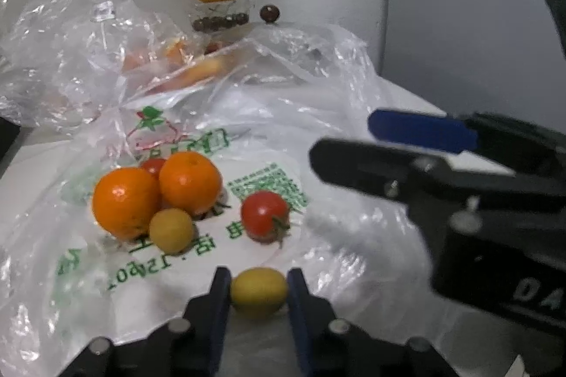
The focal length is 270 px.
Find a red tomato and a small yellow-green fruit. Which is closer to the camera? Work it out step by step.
Red tomato: at (265, 216), depth ≈ 14.1 cm
Small yellow-green fruit: at (259, 291), depth ≈ 10.6 cm
Comparison: 10.6 < 14.1
Answer: small yellow-green fruit
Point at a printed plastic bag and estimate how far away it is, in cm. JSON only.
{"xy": [180, 277], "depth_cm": 13.9}
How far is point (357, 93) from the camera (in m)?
0.174
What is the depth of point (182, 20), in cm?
45.9
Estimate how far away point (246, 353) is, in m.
0.108
